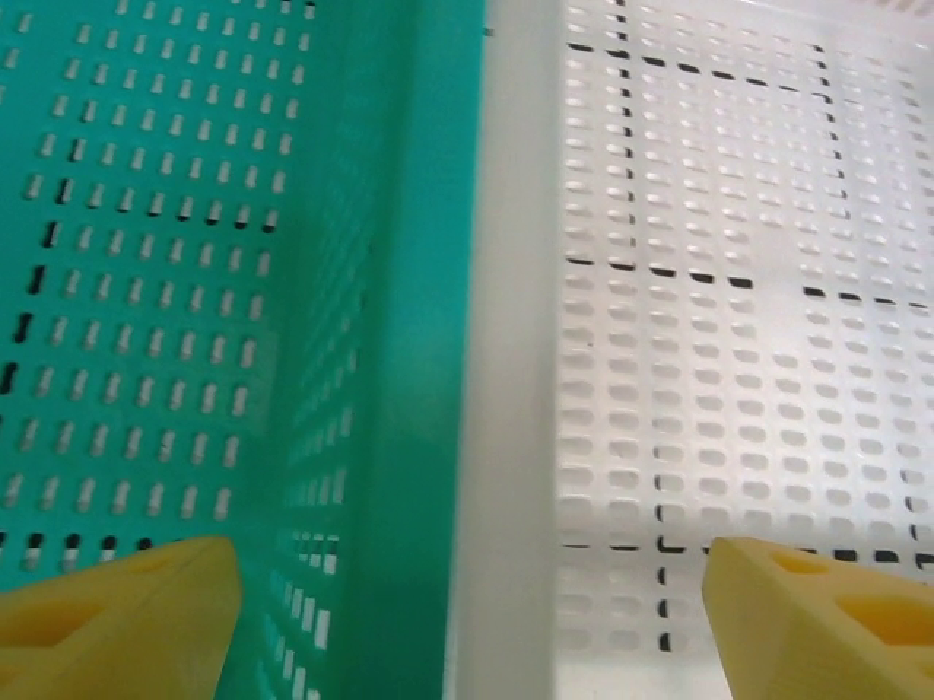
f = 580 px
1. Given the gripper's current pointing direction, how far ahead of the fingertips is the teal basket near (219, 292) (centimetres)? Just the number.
10.1
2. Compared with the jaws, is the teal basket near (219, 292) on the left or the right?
left
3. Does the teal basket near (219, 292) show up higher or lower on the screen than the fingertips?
higher
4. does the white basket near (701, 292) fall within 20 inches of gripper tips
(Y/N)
Y
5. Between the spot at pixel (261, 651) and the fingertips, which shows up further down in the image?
the spot at pixel (261, 651)
